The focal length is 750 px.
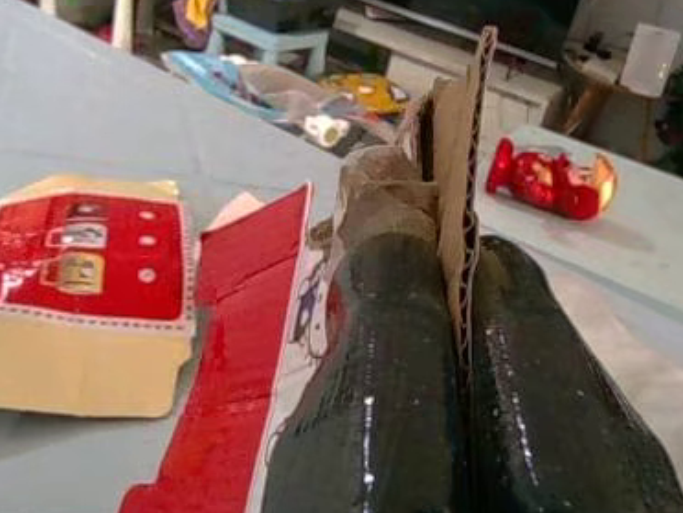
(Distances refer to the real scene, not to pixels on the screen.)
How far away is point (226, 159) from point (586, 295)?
0.218 m

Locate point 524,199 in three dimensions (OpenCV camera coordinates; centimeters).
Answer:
(26.5, -8.3, 107.1)

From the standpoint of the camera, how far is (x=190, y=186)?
1.338 feet

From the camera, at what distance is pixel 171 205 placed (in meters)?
0.334

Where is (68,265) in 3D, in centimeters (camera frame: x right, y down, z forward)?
(-9.8, 0.3, 27.7)

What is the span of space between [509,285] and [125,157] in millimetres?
375

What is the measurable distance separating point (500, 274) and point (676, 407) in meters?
0.279

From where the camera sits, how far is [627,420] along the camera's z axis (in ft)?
0.213

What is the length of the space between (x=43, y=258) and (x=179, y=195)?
0.334 feet

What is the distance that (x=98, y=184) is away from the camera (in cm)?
34.3

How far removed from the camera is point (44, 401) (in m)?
0.241

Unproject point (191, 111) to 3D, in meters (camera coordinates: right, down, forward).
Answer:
(-0.098, -0.095, 0.491)

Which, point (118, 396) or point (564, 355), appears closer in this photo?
point (564, 355)

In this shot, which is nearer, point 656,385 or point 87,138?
point 656,385

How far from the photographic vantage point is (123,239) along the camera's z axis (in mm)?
296

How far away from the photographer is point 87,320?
262mm

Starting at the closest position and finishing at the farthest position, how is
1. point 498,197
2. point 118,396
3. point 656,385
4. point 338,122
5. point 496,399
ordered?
point 496,399 < point 118,396 < point 656,385 < point 498,197 < point 338,122

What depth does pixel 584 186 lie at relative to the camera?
102.5 centimetres

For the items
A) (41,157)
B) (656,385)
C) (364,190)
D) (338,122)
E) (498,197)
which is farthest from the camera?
(338,122)

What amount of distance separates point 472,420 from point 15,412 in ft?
0.691

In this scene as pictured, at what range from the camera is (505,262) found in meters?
0.083

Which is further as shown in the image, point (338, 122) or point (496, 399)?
point (338, 122)

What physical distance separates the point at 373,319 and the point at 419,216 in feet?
0.110
